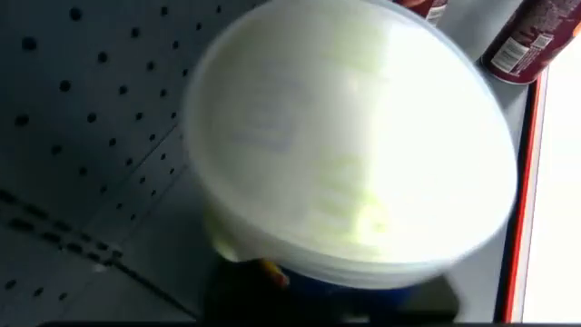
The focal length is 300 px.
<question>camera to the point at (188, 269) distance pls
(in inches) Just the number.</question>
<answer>9.3</answer>
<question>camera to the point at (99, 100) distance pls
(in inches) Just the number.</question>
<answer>7.0</answer>
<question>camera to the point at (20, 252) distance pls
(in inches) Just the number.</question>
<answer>6.7</answer>
